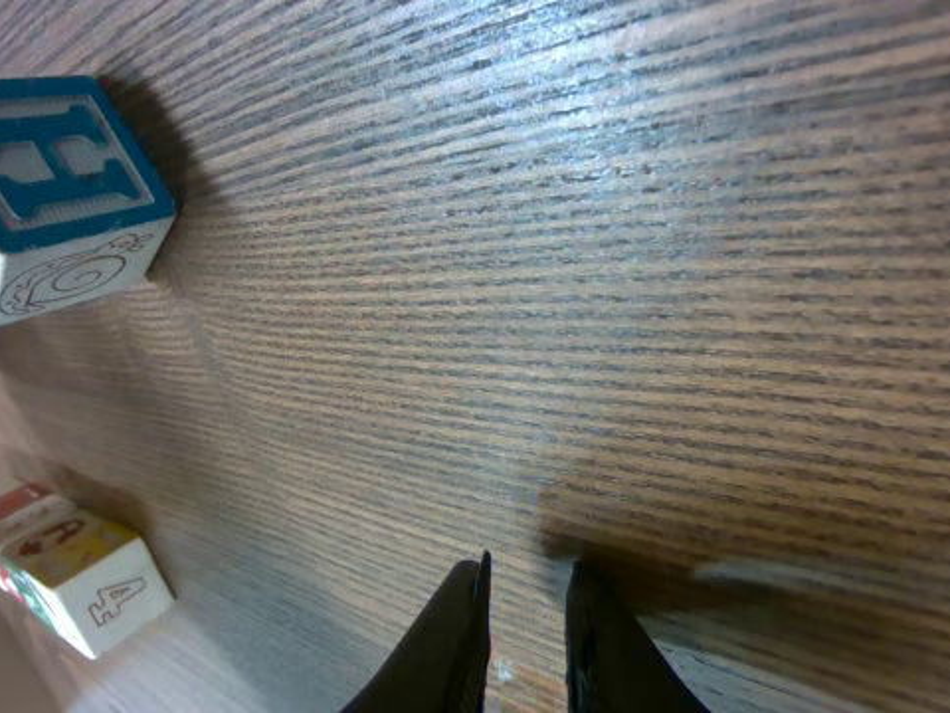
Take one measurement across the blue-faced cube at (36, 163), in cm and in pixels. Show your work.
Actual span ≈ 4.0 cm
Opposite edges: (32, 80), (45, 311)
Apparent span = sqrt((45 - 32)^2 + (311 - 80)^2) = 231 px
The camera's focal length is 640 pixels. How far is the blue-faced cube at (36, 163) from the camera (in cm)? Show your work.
Distance from the camera = focal length * actual span / apparent span = 640 * 4.0 / 231 = 11.1 cm
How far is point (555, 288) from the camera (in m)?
0.077
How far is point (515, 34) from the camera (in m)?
0.067
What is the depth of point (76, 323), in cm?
17.0
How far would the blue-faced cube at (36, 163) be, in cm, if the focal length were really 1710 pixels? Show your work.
Distance from the camera = focal length * actual span / apparent span = 1710 * 4.0 / 231 = 29.6 cm
